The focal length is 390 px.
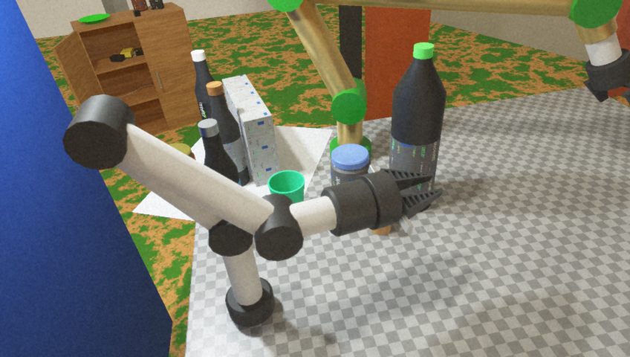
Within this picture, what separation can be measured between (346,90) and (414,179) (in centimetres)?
33.4

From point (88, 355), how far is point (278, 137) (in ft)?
2.12

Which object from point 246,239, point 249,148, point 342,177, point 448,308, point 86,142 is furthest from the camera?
point 249,148

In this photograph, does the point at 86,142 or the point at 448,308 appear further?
the point at 448,308

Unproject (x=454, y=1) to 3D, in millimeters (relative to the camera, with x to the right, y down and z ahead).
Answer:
(247, -314, 697)

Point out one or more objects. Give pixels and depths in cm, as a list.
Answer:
- bottle (417, 118): 64.2 cm
- box (253, 128): 78.3 cm

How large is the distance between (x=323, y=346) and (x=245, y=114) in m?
0.46

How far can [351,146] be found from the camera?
738 millimetres

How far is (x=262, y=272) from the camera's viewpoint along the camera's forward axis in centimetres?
67.2

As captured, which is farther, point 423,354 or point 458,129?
point 458,129

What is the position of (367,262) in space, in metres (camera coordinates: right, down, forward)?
(0.090, 0.143, 0.675)

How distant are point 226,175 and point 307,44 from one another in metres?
0.31

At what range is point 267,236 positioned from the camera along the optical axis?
1.435 feet

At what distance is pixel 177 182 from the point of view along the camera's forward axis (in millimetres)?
413

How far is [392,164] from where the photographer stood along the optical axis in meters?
0.73

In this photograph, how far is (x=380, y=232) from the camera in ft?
2.36

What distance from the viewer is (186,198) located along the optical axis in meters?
0.43

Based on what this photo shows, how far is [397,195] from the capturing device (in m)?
0.49
